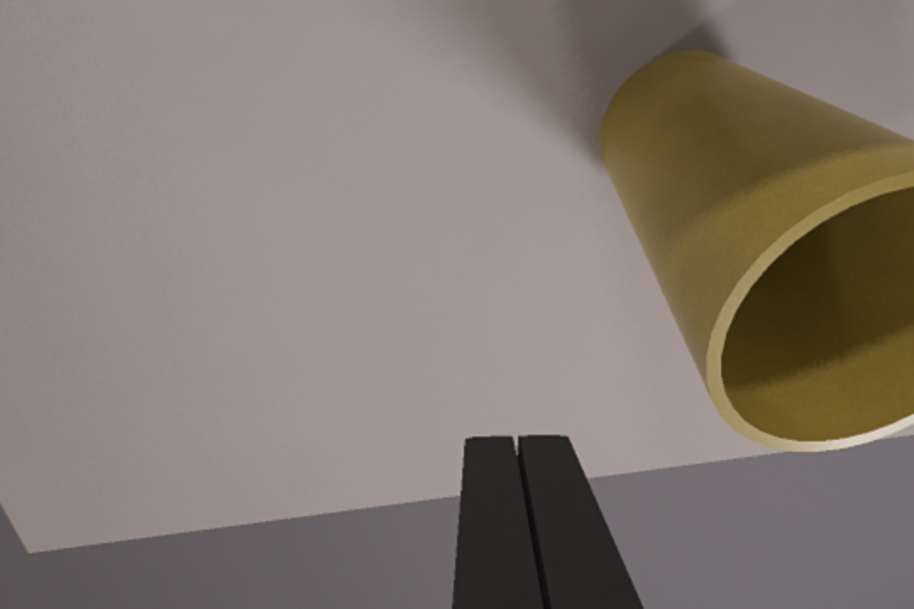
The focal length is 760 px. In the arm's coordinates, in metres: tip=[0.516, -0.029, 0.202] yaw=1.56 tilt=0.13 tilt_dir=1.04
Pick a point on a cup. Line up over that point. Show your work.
Cup: pixel (835, 295)
Spot straight below the gripper: (412, 98)
Gap right in the image ≈ 0.098 m
Gap up in the image ≈ -0.033 m
Image right, in the arm's axes = (cos(yaw), sin(yaw)) = (cos(1.56), sin(1.56)) = (0.011, 1.000)
Image up, in the arm's axes = (-sin(yaw), cos(yaw)) = (-1.000, 0.011)
Move = gap right × image right + gap up × image up = 0.098 × (0.011, 1.000) + (-0.033) × (-1.000, 0.011) = (0.034, 0.098) m
New position = tip + move = (0.516, -0.029) + (0.034, 0.098) = (0.550, 0.069) m
Length of the move = √(0.034² + 0.098²) = 0.104 m
Lined up to begin with (within 0.02 m)? 0.104 ≥ 0.02, so no
